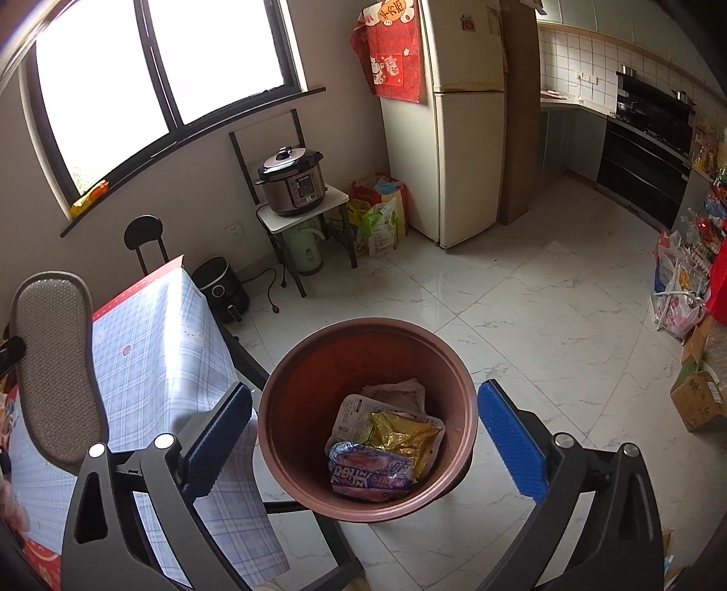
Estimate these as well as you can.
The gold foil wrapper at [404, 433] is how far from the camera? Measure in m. 0.355
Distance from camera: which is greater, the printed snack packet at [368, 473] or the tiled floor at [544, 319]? tiled floor
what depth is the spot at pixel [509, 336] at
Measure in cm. 108.6
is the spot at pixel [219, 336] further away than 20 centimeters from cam Yes
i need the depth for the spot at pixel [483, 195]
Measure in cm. 137.4
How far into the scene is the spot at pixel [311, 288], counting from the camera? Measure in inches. 58.3
